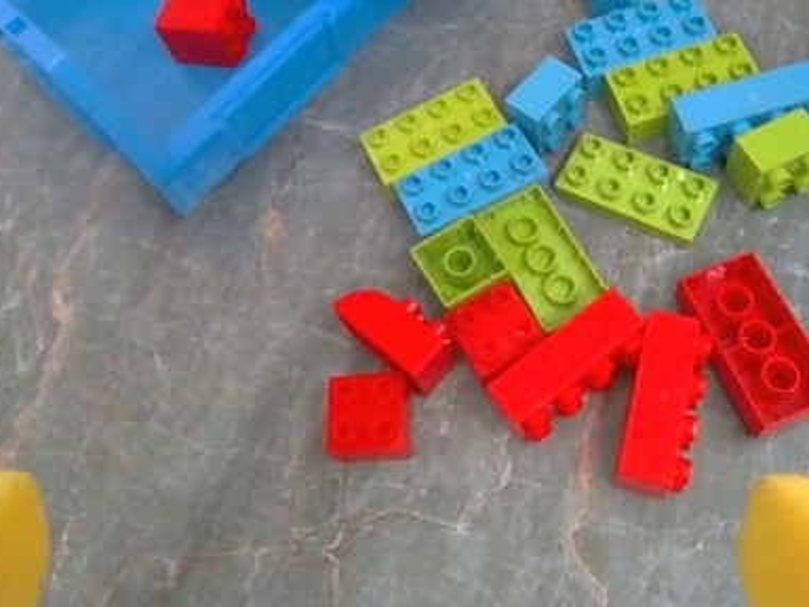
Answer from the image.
In real life, the red lego at x=776, y=376 is about 6.4 centimeters long.
The red lego at x=776, y=376 has a width of 3.6 centimeters.
Side to side, the width of the small red studded plastic brick at x=369, y=403 is about 3.3 centimeters.
Looking through the camera, the small red studded plastic brick at x=369, y=403 is about 33.4 centimeters away.
